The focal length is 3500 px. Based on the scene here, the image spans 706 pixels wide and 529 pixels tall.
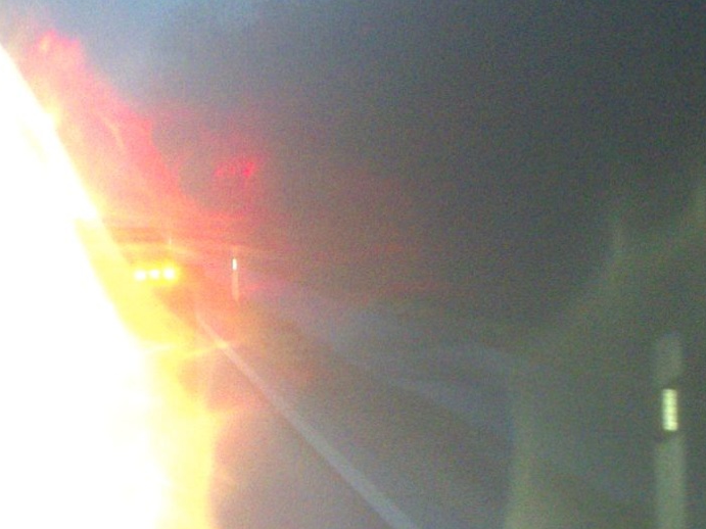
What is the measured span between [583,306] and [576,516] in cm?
280

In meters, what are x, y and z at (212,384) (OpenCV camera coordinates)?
(-1.01, 0.86, 25.09)

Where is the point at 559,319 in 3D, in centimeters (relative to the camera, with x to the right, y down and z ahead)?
(90, 24, 1540)

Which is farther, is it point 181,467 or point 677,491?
point 181,467

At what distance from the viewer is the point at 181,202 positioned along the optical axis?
24969 millimetres

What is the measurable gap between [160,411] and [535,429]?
9721 millimetres

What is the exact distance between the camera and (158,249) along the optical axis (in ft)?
82.0

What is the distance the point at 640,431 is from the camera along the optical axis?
50.8 ft

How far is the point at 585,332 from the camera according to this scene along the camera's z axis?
50.9 feet

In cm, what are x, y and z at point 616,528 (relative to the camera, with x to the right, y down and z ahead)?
(115, 115, 1549)

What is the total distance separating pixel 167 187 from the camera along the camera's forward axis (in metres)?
25.0

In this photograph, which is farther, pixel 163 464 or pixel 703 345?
pixel 163 464

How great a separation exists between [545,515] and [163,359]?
6829mm

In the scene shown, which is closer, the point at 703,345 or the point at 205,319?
the point at 703,345

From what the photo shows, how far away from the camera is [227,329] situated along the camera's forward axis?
2512 centimetres

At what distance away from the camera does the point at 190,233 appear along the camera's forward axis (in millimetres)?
25157

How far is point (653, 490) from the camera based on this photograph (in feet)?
50.8

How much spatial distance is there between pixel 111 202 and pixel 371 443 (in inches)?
101

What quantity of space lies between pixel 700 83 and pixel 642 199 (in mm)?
39847

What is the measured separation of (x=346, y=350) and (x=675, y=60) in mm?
31329

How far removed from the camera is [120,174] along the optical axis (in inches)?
985
